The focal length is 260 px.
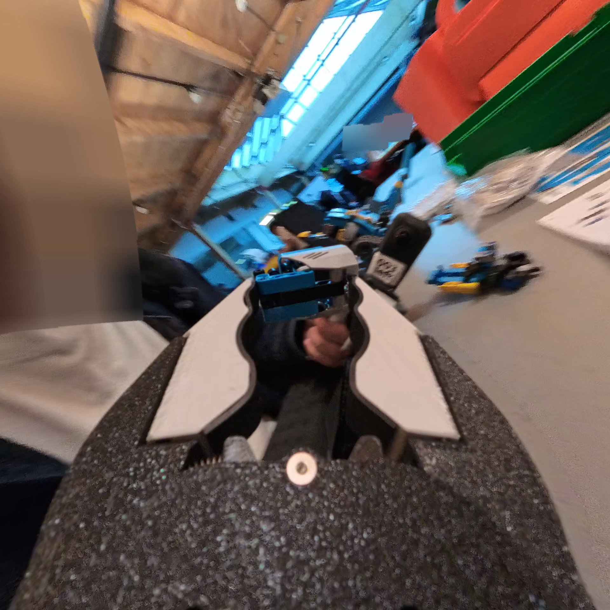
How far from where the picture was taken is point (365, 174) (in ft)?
9.922

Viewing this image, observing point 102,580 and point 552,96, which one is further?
point 552,96

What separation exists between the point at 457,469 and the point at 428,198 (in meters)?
0.659

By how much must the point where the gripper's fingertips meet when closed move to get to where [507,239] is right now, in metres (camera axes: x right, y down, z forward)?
(0.248, -0.065, 0.160)

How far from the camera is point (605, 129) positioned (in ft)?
1.113

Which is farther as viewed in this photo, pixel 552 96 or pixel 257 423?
pixel 552 96

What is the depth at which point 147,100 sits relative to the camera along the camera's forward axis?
343.7 centimetres

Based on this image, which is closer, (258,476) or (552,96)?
(258,476)

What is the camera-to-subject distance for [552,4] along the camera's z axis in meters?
0.464

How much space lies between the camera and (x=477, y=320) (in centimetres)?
24.9

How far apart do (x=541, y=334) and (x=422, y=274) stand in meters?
0.219

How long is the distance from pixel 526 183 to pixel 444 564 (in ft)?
1.424

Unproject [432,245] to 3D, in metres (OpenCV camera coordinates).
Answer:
(0.225, -0.105, 0.452)

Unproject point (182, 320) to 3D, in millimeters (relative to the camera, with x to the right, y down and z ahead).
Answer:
(-175, 23, 367)

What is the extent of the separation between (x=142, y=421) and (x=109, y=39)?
3549 mm

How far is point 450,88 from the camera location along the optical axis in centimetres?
56.0

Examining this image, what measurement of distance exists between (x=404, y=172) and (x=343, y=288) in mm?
1219

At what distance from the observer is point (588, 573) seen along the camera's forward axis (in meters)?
0.105

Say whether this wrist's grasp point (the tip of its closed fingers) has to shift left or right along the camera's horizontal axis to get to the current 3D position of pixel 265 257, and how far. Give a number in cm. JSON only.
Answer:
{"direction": "left", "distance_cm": 64.6}

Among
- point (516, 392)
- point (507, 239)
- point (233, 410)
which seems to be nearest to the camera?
point (233, 410)

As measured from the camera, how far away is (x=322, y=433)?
0.269 metres

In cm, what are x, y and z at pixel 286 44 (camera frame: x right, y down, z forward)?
(-30.0, -427.2, 420.4)

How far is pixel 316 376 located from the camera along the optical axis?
0.350 m

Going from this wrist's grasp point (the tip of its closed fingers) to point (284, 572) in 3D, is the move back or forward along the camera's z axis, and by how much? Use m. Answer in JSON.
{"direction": "back", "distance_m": 0.113}

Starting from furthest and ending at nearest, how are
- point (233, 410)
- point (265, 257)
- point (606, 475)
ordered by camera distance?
point (265, 257), point (606, 475), point (233, 410)

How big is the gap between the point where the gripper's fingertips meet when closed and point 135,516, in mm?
123

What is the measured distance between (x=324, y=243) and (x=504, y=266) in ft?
1.109
